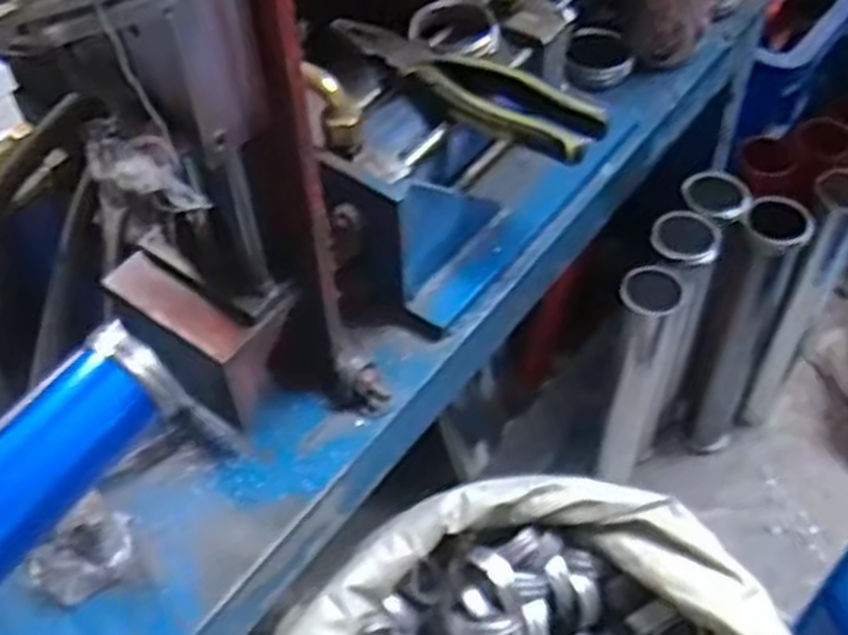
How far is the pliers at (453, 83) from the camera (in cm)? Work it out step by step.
Edge pixels: (332, 27), (602, 138)
Real size across the view ≈ 18.5 cm
Size in the image = sqrt((602 - 332)^2 + (138 - 27)^2) = 292 px
Focal length ≈ 960 px
Distance from the camera = focal length * real size / size in the image = 960 * 18.5 / 292 = 60.8 cm
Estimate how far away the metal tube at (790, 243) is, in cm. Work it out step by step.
Edge pixels: (813, 217), (733, 425)
Real size across the view ≈ 22.5 cm
Size in the image = sqrt((813 - 733)^2 + (425 - 217)^2) = 223 px
Distance from the camera = focal length * real size / size in the image = 960 * 22.5 / 223 = 96.9 cm
